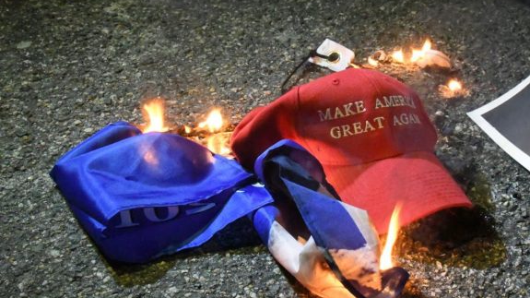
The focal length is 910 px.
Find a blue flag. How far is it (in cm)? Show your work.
Position in the image: (152, 192)
Edges: (56, 183), (270, 201)
Size in pixels = √((270 - 56)² + (201 - 183)²) = 215 px
Physical size ≈ 22.7 cm
Distance from the camera = focal length × physical size / size in pixels = 910 × 22.7 / 215 = 96.1 cm
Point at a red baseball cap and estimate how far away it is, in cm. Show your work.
Position in the image: (359, 142)
Edges: (259, 107), (471, 205)
Size in pixels = √((471 - 259)² + (205 - 107)²) = 234 px
Physical size ≈ 24.8 cm
Distance from the camera = focal length × physical size / size in pixels = 910 × 24.8 / 234 = 96.4 cm
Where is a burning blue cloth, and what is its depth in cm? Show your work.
Position in the image: (214, 196)
Edges: (56, 163), (405, 271)
Size in pixels = √((405 - 56)² + (271 - 163)²) = 365 px
Physical size ≈ 38.1 cm
Distance from the camera = focal length × physical size / size in pixels = 910 × 38.1 / 365 = 95.0 cm
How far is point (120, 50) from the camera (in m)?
1.25
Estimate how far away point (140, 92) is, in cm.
117.4
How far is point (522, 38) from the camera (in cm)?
127.4
